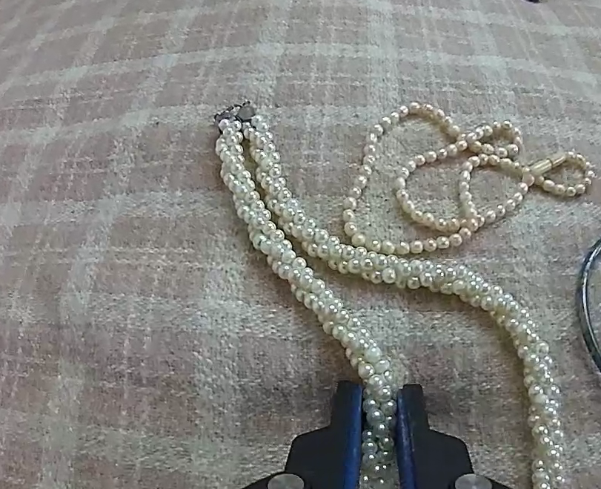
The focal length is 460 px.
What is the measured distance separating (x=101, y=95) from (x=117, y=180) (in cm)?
5.5

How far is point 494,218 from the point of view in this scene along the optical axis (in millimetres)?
136

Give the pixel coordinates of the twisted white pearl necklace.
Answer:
[279,254]

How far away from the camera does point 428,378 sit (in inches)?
4.46

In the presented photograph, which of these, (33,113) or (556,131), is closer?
(556,131)

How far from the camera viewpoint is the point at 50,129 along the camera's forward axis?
17.6 cm

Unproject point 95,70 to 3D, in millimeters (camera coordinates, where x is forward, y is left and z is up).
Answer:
(193, 101, 83)

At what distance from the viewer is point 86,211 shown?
150 millimetres

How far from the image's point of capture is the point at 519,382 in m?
0.11

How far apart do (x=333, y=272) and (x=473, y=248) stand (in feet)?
0.14

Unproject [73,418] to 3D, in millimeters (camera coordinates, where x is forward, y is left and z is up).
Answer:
(115, 68, -48)

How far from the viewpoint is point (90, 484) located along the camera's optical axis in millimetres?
105

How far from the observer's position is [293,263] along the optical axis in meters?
0.13

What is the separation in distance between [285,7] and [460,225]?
0.14m

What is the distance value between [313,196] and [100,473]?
0.346 feet

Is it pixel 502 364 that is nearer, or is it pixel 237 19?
pixel 502 364

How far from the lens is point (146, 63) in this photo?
7.47 inches
